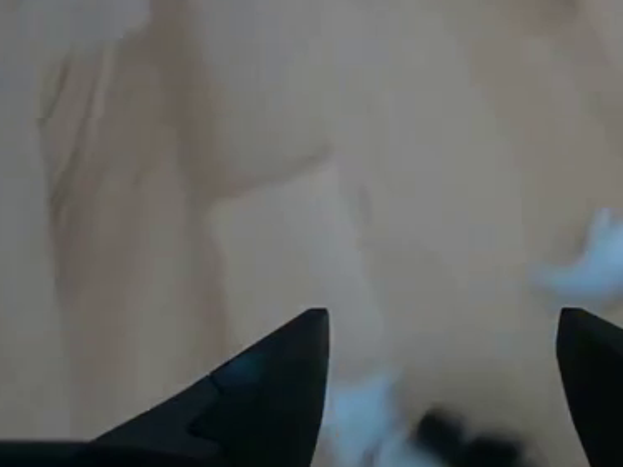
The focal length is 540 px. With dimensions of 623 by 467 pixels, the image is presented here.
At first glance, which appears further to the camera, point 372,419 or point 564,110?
point 564,110

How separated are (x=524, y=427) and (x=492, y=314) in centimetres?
2.9

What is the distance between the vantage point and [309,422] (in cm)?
8.8

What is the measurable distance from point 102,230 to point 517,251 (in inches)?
4.96

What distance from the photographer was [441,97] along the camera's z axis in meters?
0.163

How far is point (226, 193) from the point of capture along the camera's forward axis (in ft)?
0.563

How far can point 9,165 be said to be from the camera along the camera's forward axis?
0.648 ft

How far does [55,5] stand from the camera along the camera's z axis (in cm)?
21.8

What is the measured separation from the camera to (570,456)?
0.122m

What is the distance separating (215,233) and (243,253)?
1.2 centimetres

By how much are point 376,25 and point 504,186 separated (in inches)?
2.80

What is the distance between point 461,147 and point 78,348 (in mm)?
126

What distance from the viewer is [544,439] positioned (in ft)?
0.409

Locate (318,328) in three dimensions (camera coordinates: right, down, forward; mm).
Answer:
(1, 16, 94)

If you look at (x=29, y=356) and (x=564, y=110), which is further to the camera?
(x=29, y=356)

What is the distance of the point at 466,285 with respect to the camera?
14.2 cm

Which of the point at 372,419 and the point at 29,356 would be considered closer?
the point at 372,419

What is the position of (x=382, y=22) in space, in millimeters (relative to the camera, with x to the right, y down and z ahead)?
(24, -70, 178)

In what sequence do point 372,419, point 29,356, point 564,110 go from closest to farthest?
point 372,419 → point 564,110 → point 29,356

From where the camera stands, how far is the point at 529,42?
6.32 inches

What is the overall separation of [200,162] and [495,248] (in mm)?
96

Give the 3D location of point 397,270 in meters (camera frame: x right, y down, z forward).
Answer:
(0.024, 0.010, 0.149)

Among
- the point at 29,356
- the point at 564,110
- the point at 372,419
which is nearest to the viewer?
the point at 372,419
